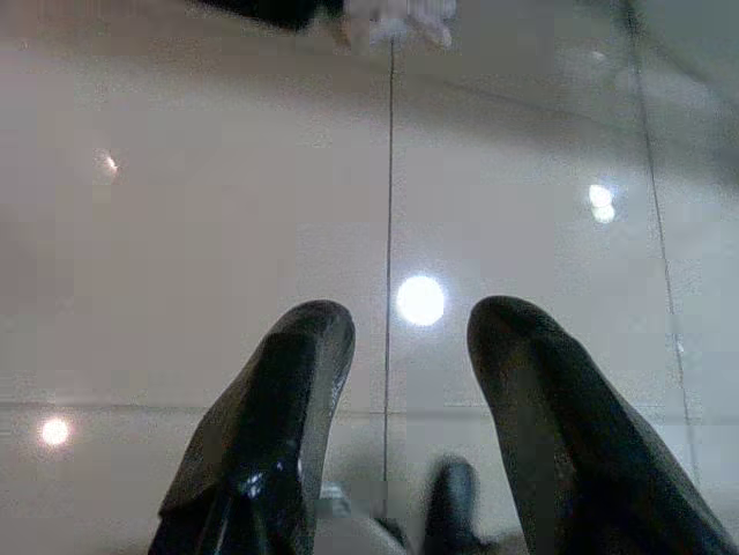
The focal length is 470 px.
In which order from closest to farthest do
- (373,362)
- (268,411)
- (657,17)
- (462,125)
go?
(268,411) → (373,362) → (462,125) → (657,17)

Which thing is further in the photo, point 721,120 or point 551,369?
point 721,120

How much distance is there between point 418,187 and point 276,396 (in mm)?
720

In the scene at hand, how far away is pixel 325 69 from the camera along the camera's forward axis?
774mm

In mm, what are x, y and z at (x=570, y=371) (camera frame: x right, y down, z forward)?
(29, 14, 69)

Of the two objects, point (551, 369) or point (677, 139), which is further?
point (677, 139)

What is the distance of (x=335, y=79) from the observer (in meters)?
0.773

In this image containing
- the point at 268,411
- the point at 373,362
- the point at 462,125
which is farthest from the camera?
the point at 462,125

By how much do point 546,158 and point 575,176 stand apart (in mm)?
62

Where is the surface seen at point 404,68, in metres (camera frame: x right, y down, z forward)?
(0.053, -0.357, 0.805)

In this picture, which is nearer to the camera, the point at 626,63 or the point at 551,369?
the point at 551,369

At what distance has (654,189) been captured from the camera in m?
0.879

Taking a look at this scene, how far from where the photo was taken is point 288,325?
82mm

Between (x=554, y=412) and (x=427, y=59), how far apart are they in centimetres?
85.6

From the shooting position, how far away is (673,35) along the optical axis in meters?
1.009

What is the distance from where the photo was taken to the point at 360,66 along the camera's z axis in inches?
30.93

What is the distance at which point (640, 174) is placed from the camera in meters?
0.879

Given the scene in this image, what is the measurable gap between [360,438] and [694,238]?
72.5cm

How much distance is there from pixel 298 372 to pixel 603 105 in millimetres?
1002

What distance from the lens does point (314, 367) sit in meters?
0.071

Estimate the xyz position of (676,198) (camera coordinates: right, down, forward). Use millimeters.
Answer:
(575, -150, 888)

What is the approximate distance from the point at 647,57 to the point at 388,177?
0.656 meters

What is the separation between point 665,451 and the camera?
63 mm
